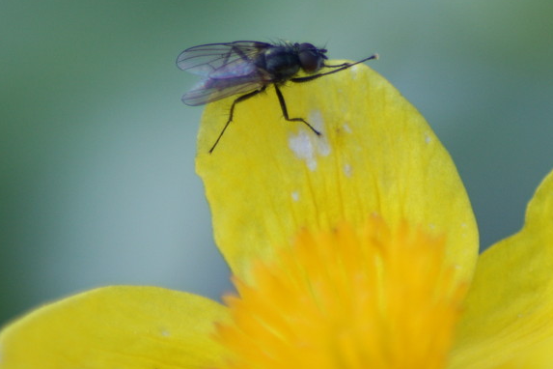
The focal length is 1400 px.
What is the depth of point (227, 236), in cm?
5.9
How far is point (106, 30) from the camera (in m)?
0.094
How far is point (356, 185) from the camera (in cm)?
6.0
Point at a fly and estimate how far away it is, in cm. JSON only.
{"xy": [254, 72], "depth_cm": 6.5}
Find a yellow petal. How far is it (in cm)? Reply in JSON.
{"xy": [328, 169], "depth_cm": 6.0}
